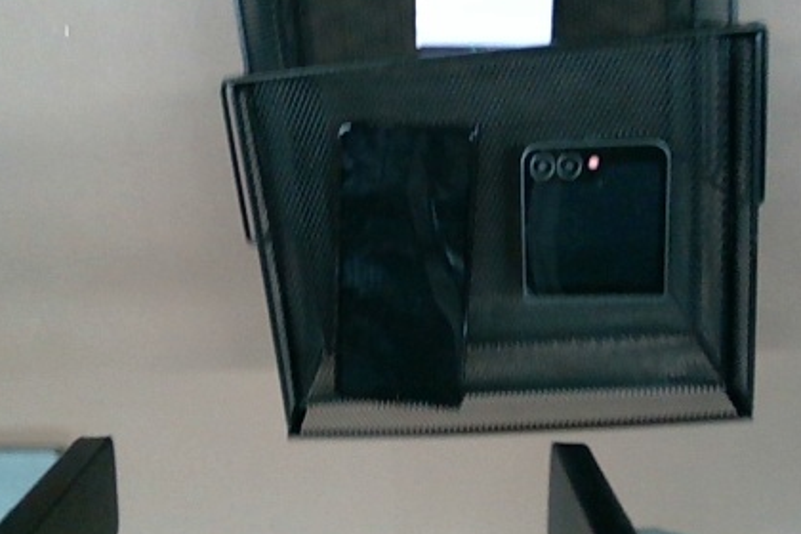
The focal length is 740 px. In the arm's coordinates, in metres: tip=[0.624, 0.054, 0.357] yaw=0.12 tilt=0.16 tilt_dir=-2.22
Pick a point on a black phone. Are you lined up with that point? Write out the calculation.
Black phone: at (594, 197)
Going straight down, the gripper lands at: (412, 205)
Offset right in the picture ≈ 0.091 m
Offset up in the picture ≈ 0.007 m
Picture right, in the arm's axes = (cos(yaw), sin(yaw)) = (cos(0.12), sin(0.12)) = (0.993, 0.120)
Picture up, in the arm's axes = (-sin(yaw), cos(yaw)) = (-0.120, 0.993)
Move = offset right * picture right + offset up * picture up = 0.091 * (0.993, 0.120) + 0.007 * (-0.120, 0.993) = (0.090, 0.018) m
Goal = tip + move = (0.624, 0.054) + (0.090, 0.018) = (0.714, 0.072) m
Length of the move = sqrt(0.090^2 + 0.018^2) = 0.092 m
Lined up (within 0.02 m)? 0.092 >= 0.02, so no
